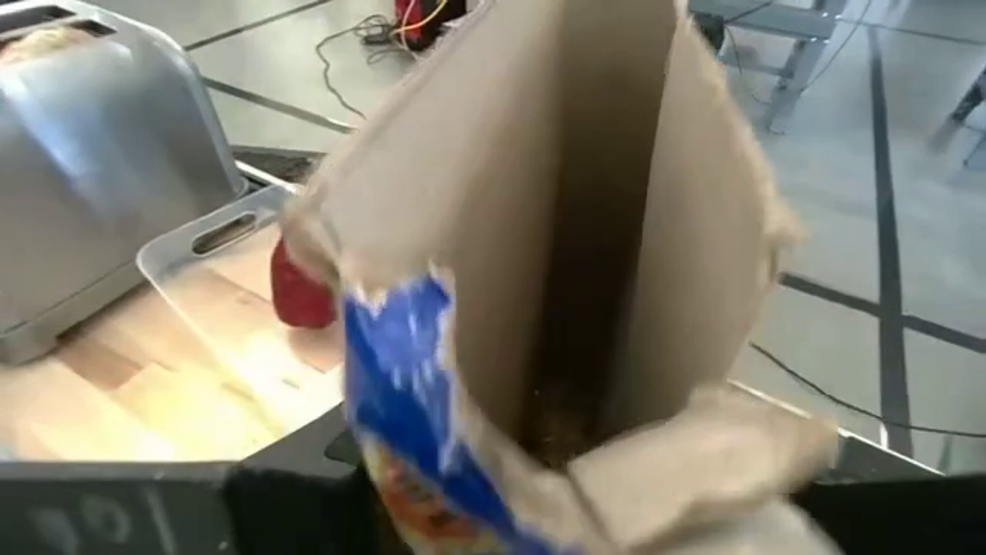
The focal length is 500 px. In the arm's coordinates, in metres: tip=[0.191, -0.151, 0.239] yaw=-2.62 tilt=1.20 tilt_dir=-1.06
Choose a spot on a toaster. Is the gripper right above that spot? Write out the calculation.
Toaster: at (117, 167)
Going straight down, the gripper lands: below the image
Offset right in the image ≈ -0.315 m
Offset up in the image ≈ 0.286 m
Image right, in the arm's axes = (cos(yaw), sin(yaw)) = (cos(-2.62), sin(-2.62)) = (-0.867, -0.498)
Image up, in the arm's axes = (-sin(yaw), cos(yaw)) = (0.498, -0.867)
Move = offset right · image right + offset up · image up = -0.315 · (-0.867, -0.498) + 0.286 · (0.498, -0.867) = (0.416, -0.091) m
New position = tip + move = (0.191, -0.151) + (0.416, -0.091) = (0.607, -0.242) m
Length of the move = √(0.416² + (-0.091)²) = 0.426 m
Lined up (within 0.02 m)? 0.426 ≥ 0.02, so no
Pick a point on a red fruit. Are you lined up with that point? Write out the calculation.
Red fruit: at (302, 298)
Going straight down, the gripper lands: below the image
Offset right in the image ≈ -0.165 m
Offset up in the image ≈ 0.216 m
Image right, in the arm's axes = (cos(yaw), sin(yaw)) = (cos(-2.62), sin(-2.62)) = (-0.867, -0.498)
Image up, in the arm's axes = (-sin(yaw), cos(yaw)) = (0.498, -0.867)
Move = offset right · image right + offset up · image up = -0.165 · (-0.867, -0.498) + 0.216 · (0.498, -0.867) = (0.251, -0.105) m
New position = tip + move = (0.191, -0.151) + (0.251, -0.105) = (0.442, -0.256) m
Length of the move = √(0.251² + (-0.105)²) = 0.272 m
Lined up (within 0.02 m)? 0.272 ≥ 0.02, so no
